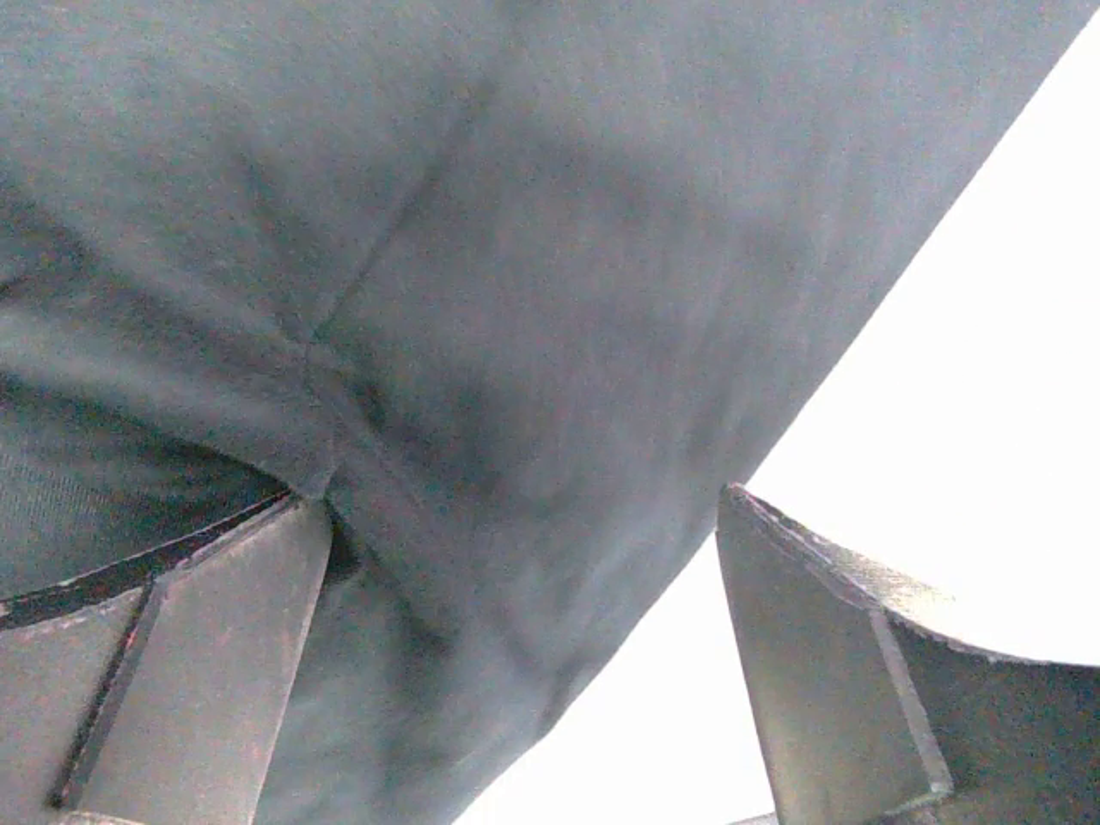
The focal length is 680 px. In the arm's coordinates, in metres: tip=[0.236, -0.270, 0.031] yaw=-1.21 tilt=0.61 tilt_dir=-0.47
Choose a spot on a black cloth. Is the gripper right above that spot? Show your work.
Black cloth: pixel (499, 275)
Spot straight below the gripper: (501, 473)
Offset right in the image ≈ 0.001 m
Offset up in the image ≈ 0.046 m
Image right, in the arm's axes = (cos(yaw), sin(yaw)) = (cos(-1.21), sin(-1.21)) = (0.353, -0.936)
Image up, in the arm's axes = (-sin(yaw), cos(yaw)) = (0.936, 0.353)
Move = offset right · image right + offset up · image up = 0.001 · (0.353, -0.936) + 0.046 · (0.936, 0.353) = (0.043, 0.015) m
Goal = tip + move = (0.236, -0.270) + (0.043, 0.015) = (0.279, -0.255) m
Length of the move = √(0.043² + 0.015²) = 0.046 m
Lined up (within 0.02 m)? 0.046 ≥ 0.02, so no
